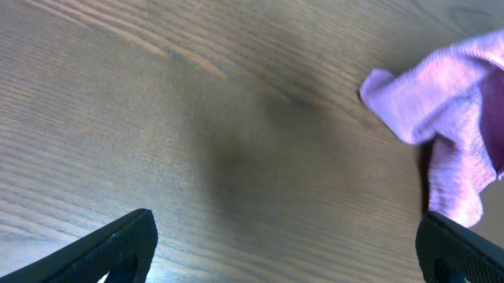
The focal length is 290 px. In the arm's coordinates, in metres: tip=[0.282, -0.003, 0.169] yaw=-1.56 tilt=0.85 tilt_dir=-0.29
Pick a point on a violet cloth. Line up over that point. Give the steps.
Violet cloth: pixel (478, 127)
Going straight down, the gripper lands at: (218, 226)
Error right in the picture ≈ 0.276 m
Error up in the picture ≈ 0.107 m
Picture right, in the arm's axes = (cos(yaw), sin(yaw)) = (cos(-1.56), sin(-1.56)) = (0.011, -1.000)
Picture up, in the arm's axes = (-sin(yaw), cos(yaw)) = (1.000, 0.011)
Move = error right × picture right + error up × picture up = 0.276 × (0.011, -1.000) + 0.107 × (1.000, 0.011) = (0.110, -0.275) m
Target = tip + move = (0.282, -0.003) + (0.110, -0.275) = (0.392, -0.278) m
Length of the move = √(0.110² + (-0.275)²) = 0.296 m
Lined up to begin with (within 0.02 m)? 0.296 ≥ 0.02, so no
